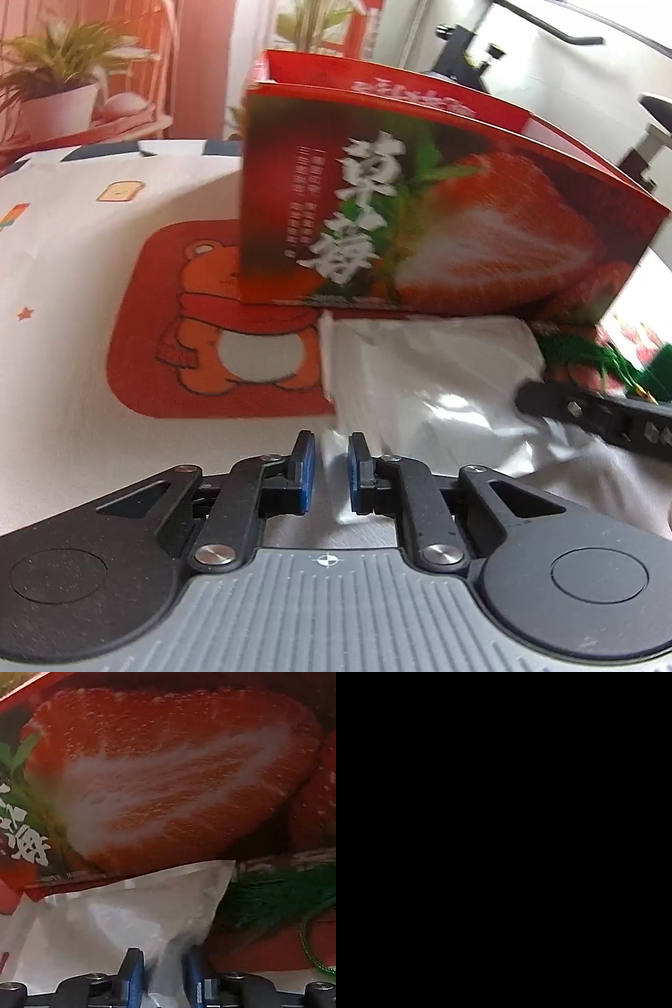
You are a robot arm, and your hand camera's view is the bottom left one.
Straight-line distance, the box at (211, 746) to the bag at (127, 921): 3.5 in.
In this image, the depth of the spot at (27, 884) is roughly 11.1 in.
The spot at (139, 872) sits 9.4 in from the camera.
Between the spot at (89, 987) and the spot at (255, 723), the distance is 4.8 in.
